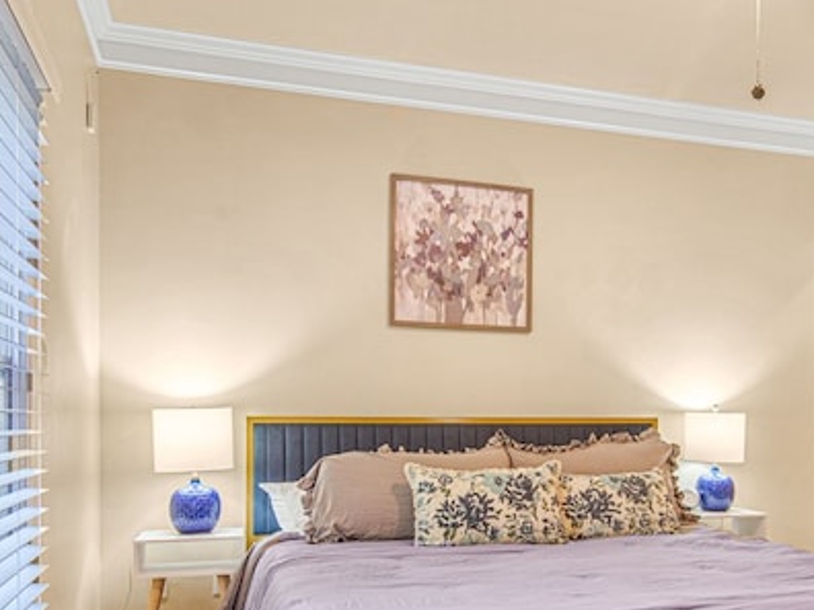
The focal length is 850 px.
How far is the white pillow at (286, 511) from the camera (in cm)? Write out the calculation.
Edges: (277, 482), (301, 534)
True span ≈ 24.9 cm
Apparent span = √((301 - 277)² + (534 - 482)²) = 57 px
Distance from the camera = focal length · true span / apparent span = 850 · 24.9 / 57 = 371.3 cm
